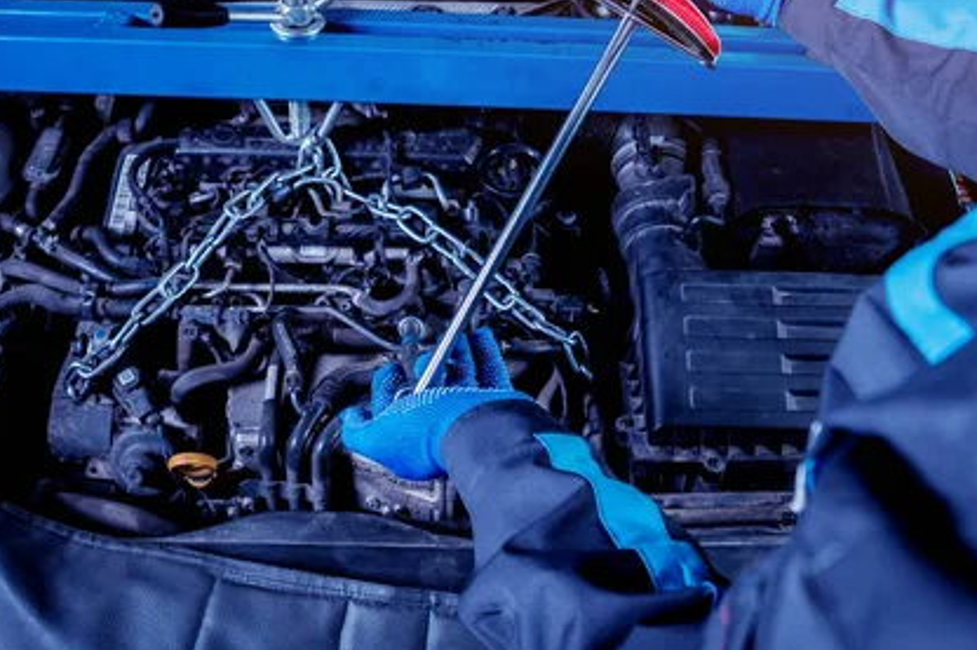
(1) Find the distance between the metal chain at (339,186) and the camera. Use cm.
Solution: The camera is 106.6 cm from the metal chain at (339,186).
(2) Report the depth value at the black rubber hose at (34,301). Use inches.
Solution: Somewhere near 41.1 in.
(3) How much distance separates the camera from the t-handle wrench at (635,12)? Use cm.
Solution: Roughly 94.4 cm from the viewpoint.
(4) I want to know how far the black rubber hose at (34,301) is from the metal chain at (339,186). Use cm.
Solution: Looks like 27.3 cm.
